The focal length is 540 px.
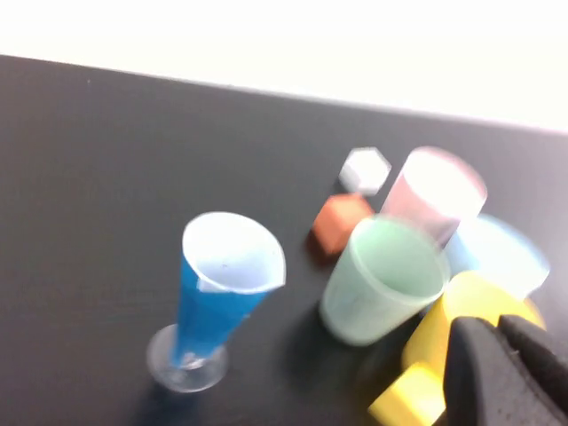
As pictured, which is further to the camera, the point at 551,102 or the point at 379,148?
the point at 551,102

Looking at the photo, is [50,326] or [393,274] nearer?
[50,326]

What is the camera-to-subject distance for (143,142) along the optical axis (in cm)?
50.9

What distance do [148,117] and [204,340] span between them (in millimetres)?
286

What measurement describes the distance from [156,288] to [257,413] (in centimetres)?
11.7

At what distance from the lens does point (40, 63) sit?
1.752 feet

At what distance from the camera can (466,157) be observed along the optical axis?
72.4cm

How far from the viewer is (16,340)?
0.346 m

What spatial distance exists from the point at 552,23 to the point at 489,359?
0.844 m

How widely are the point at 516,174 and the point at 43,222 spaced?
1.988 ft

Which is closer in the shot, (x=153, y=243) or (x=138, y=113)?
(x=153, y=243)

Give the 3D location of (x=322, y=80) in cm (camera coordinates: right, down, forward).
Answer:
(4.9, -18.5, 72.3)

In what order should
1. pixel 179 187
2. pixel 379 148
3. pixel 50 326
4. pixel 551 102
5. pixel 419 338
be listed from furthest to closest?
pixel 551 102 > pixel 379 148 > pixel 179 187 > pixel 419 338 > pixel 50 326

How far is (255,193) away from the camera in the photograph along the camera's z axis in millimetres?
516

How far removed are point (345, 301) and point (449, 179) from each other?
16.4 cm

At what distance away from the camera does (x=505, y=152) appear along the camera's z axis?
2.552 feet

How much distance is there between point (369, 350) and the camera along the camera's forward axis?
43.5cm

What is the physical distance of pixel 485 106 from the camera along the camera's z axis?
879mm

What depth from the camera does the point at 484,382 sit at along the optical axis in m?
0.087

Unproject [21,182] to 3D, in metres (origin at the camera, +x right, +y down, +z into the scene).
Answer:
(-0.208, -0.028, 0.428)

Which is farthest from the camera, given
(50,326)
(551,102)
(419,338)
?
(551,102)

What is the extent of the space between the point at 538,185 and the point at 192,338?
59.2 cm

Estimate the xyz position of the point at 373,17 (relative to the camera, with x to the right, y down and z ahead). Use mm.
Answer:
(109, -252, 681)
